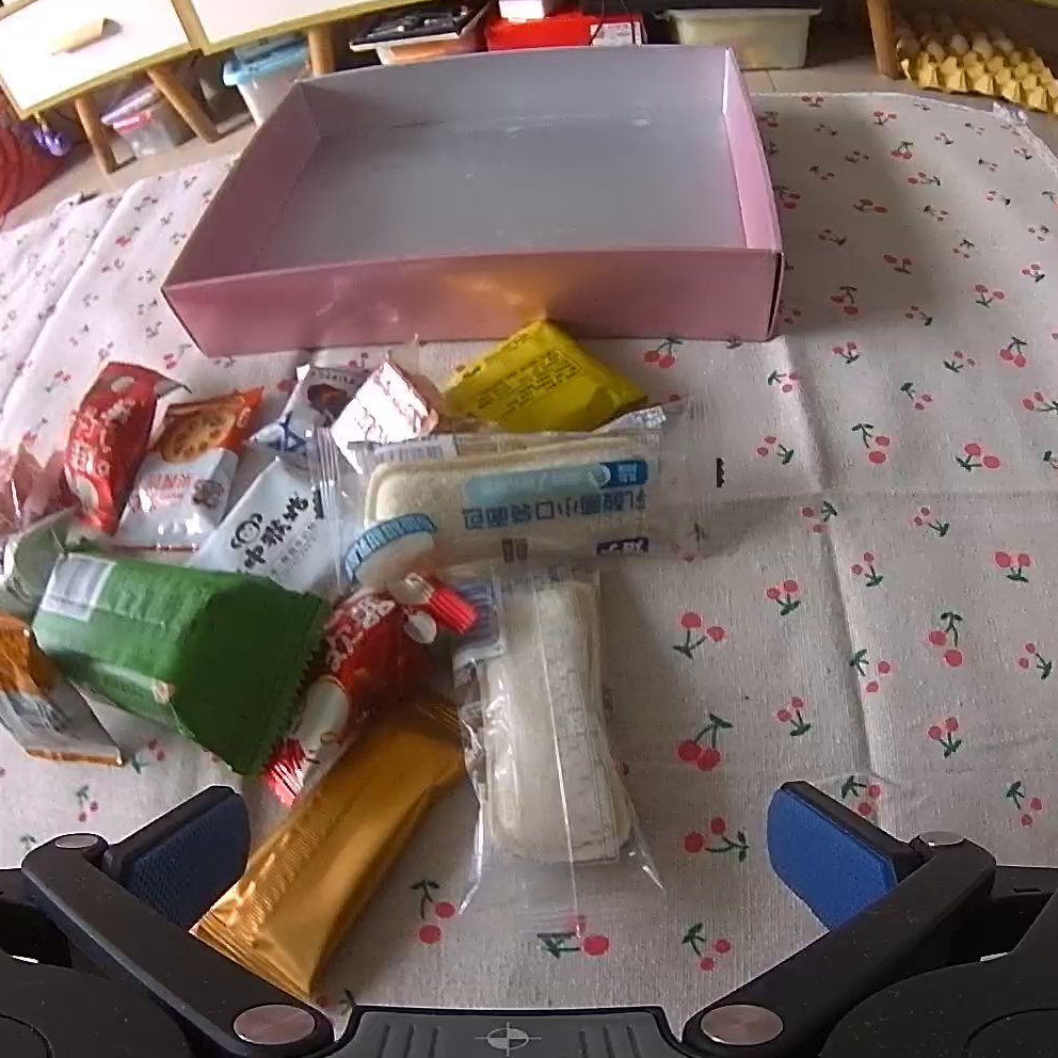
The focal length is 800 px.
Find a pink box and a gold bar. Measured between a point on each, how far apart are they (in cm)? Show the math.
Pink box: at (487, 292), depth ~ 28.6 cm
Gold bar: at (349, 836), depth ~ 21.4 cm
Difference in the image plane ~ 18.6 cm
Depth difference = 28.6 - 21.4 = 7.2 cm
Total distance = sqrt(difference in the image plane**2 + depth difference**2) = sqrt(18.6**2 + 7.2**2) = 19.9 cm
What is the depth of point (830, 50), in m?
0.948
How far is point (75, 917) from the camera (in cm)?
6.8
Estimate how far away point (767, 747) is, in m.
0.217
